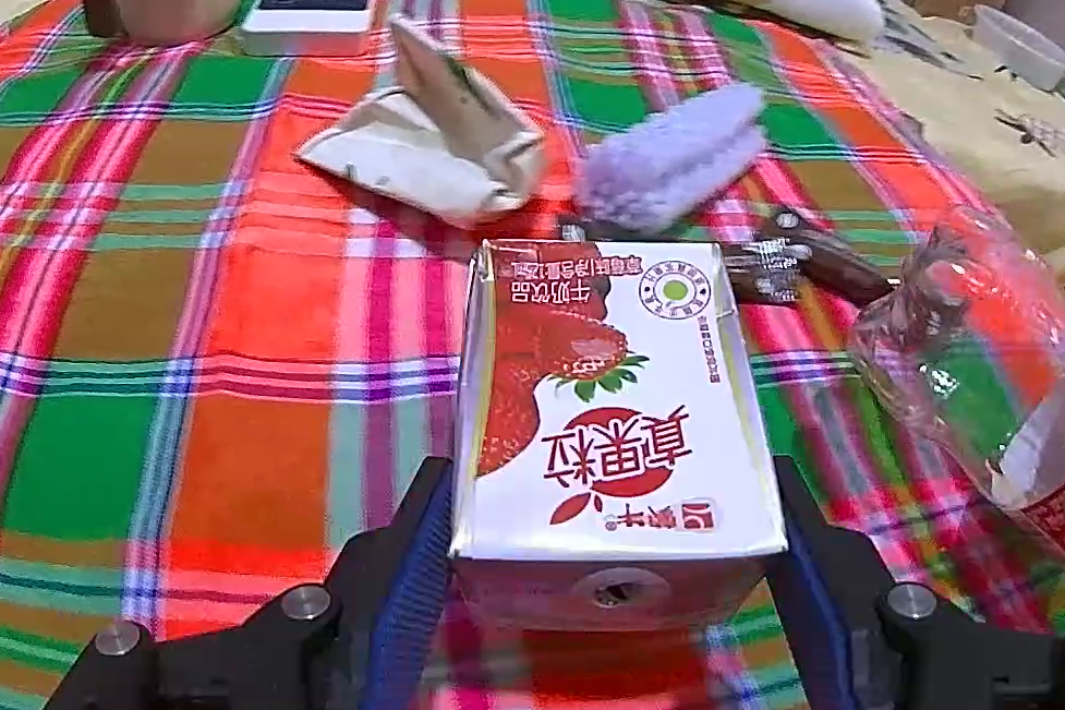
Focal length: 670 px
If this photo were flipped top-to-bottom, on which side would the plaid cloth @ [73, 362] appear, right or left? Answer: left
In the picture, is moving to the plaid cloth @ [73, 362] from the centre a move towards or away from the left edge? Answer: towards
